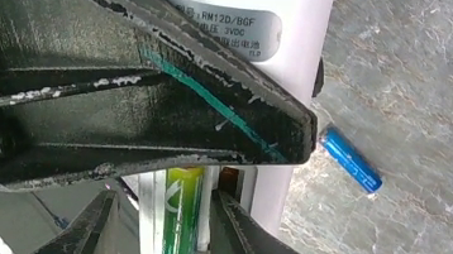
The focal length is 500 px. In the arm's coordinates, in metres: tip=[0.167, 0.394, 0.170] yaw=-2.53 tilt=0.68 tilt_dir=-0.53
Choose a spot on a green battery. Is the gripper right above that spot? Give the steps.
Green battery: pixel (185, 181)
Where the gripper would land: (162, 199)
Error right in the picture ≈ 0.010 m
Error up in the picture ≈ 0.011 m
Picture right, in the arm's axes = (cos(yaw), sin(yaw)) = (cos(-2.53), sin(-2.53)) = (-0.819, -0.574)
Picture up, in the arm's axes = (-sin(yaw), cos(yaw)) = (0.574, -0.819)
Move = error right × picture right + error up × picture up = 0.010 × (-0.819, -0.574) + 0.011 × (0.574, -0.819) = (-0.002, -0.015) m
New position = tip + move = (0.167, 0.394) + (-0.002, -0.015) = (0.165, 0.379) m
Length of the move = √((-0.002)² + (-0.015)²) = 0.015 m
Lined up (within 0.02 m)? 0.015 < 0.02, so yes
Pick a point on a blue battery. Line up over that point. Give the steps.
Blue battery: pixel (342, 151)
Where the gripper would land: (162, 199)
Error right in the picture ≈ 0.054 m
Error up in the picture ≈ -0.023 m, after correcting for the viewing angle (in raw pixels, the point is above the landing spot)
Picture right, in the arm's axes = (cos(yaw), sin(yaw)) = (cos(-2.53), sin(-2.53)) = (-0.819, -0.574)
Picture up, in the arm's axes = (-sin(yaw), cos(yaw)) = (0.574, -0.819)
Move = error right × picture right + error up × picture up = 0.054 × (-0.819, -0.574) + (-0.023) × (0.574, -0.819) = (-0.057, -0.012) m
New position = tip + move = (0.167, 0.394) + (-0.057, -0.012) = (0.110, 0.382) m
Length of the move = √((-0.057)² + (-0.012)²) = 0.058 m
Lined up before moving (within 0.02 m)? 0.058 ≥ 0.02, so no
